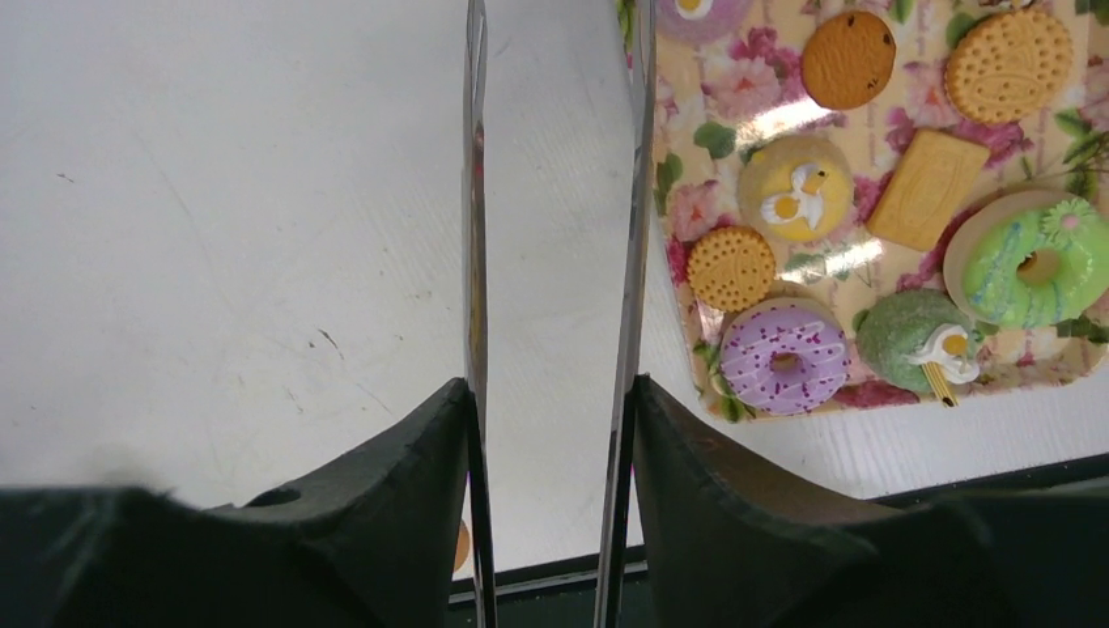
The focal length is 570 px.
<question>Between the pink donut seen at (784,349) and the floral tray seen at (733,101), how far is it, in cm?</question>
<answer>13.5 cm</answer>
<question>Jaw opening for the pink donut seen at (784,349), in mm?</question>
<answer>66 mm</answer>
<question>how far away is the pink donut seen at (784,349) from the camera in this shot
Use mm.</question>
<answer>307 mm</answer>
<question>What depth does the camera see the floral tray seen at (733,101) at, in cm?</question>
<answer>29.2 cm</answer>
